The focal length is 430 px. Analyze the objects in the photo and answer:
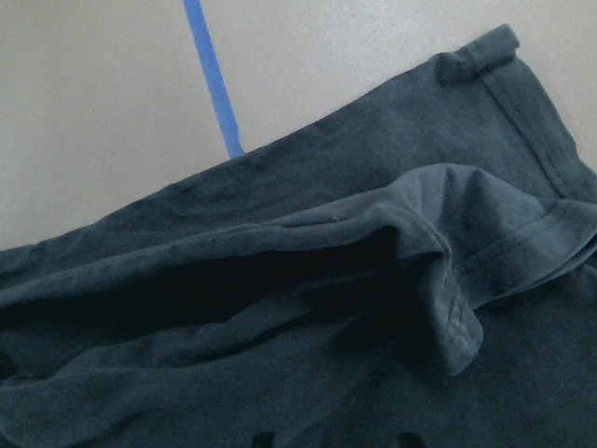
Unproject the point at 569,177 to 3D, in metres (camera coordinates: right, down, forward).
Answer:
(0.136, -0.023, 0.216)

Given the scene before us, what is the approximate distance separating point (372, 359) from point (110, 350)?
12.9cm

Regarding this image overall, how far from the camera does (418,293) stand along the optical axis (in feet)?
0.60

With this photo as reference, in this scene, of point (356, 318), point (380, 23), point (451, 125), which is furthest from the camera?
point (380, 23)

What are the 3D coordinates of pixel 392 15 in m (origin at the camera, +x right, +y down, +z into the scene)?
(0.054, -0.122, 0.254)

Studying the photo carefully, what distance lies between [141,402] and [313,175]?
0.14 m

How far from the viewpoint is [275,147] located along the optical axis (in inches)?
9.36

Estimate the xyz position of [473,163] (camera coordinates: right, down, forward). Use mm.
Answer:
(91, -31, 225)

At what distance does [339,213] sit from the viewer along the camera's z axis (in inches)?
7.52

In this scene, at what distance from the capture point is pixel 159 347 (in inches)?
8.29

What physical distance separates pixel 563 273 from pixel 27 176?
295 millimetres

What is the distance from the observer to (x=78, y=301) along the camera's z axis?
0.22 m

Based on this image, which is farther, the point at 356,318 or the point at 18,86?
the point at 18,86

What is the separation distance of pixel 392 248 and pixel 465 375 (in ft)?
0.24

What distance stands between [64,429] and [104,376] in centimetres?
3.0

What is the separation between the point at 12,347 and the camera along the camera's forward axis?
0.722 feet

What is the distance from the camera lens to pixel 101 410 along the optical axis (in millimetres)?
203

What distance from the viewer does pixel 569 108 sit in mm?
233

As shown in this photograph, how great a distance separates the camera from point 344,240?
0.18 meters

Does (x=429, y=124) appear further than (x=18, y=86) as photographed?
No

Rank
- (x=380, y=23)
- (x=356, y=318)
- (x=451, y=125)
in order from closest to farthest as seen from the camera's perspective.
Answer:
1. (x=356, y=318)
2. (x=451, y=125)
3. (x=380, y=23)

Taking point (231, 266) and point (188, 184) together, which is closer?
point (231, 266)

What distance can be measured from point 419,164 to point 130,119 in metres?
0.17
